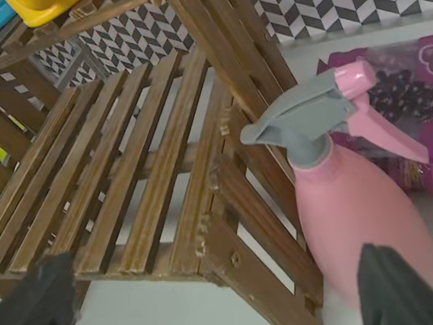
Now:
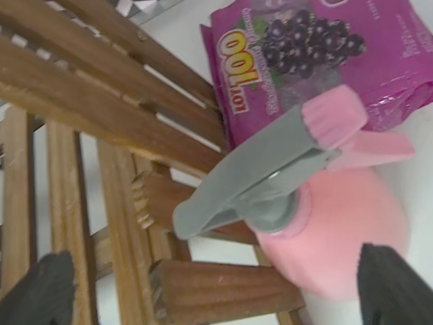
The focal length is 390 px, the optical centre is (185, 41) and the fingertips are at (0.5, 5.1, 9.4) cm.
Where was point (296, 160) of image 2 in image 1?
[322, 95]
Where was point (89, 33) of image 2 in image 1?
[233, 13]
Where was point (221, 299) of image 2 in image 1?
[253, 214]
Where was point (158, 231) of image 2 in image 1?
[230, 145]
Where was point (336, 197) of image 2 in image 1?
[360, 178]
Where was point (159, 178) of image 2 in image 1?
[241, 118]
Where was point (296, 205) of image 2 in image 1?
[324, 154]
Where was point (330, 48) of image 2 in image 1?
[419, 106]
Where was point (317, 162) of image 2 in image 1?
[338, 109]
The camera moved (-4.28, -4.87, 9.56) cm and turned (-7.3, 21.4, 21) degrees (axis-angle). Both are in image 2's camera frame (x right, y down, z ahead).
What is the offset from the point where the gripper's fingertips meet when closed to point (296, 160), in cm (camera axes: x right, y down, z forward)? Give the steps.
In image 1: (322, 95)
Lens distortion: small
Corrected for the turn = (322, 95) rotated by (7.3, -21.4, -21) degrees = (174, 20)
Disparity in y = 20 − 160 = -140 px
Pixels from centre = 20 − 41 = -21 px
Depth = (focal length × move down − pixels from centre × move ahead) ÷ disparity = (390 × (-4.87) − (-21) × 9.56) ÷ (-140) = (-1899.3 − (-200.76)) ÷ (-140) = -1698.54 ÷ (-140) = 12.1 cm
Right of the camera ≈ 3.4 cm
Down from the camera ≈ 3.4 cm
Offset = (right, down, depth) − fingertips = (3.4, 3.4, 12.1) − (0.5, 5.1, 9.4) = (2.9, -1.7, 2.7) cm
Would closing now pinch that exact spot? no
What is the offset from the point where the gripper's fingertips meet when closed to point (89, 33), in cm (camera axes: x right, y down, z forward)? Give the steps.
In image 1: (233, 13)
Lens distortion: small
Corrected for the turn = (233, 13) rotated by (7.3, -21.4, -21) degrees = (64, -27)
Disparity in y = -27 − 33 = -60 px
Pixels from centre = -27 − 41 = -68 px
Depth = (focal length × move down − pixels from centre × move ahead) ÷ disparity = (390 × (-4.87) − (-68) × 9.56) ÷ (-60) = (-1899.3 − (-650.08)) ÷ (-60) = -1249.22 ÷ (-60) = 20.8 cm
Right of the camera = (x − centre x) × depth ÷ focal length = (89 − 185) × 20.8 ÷ 390 = -5.1 cm
Down from the camera = (y − centre y) × depth ÷ focal length = (33 − 41) × 20.8 ÷ 390 = -0.4 cm
Offset = (right, down, depth) − fingertips = (-5.1, -0.4, 20.8) − (0.5, 5.1, 9.4) = (-5.6, -5.5, 11.4) cm
Would closing now pinch that exact spot? no
